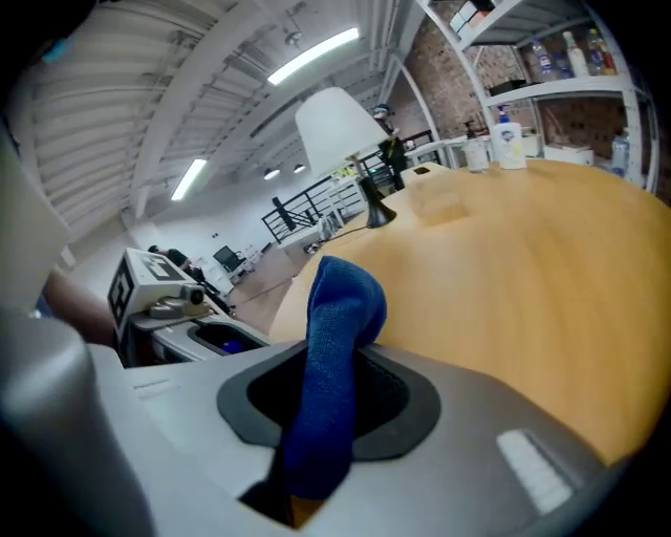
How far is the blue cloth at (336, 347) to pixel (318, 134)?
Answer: Roughly 15.6 inches.
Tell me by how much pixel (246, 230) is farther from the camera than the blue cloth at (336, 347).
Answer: I'd say 162.5 inches.
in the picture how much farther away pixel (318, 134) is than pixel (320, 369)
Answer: Roughly 9.1 inches farther from the camera.
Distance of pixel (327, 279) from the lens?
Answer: About 3.4 inches from the camera.
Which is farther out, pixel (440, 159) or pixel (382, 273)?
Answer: It would be pixel (440, 159).
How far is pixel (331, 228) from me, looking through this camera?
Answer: 104.9 inches.
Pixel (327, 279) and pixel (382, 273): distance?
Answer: approx 7.9 inches
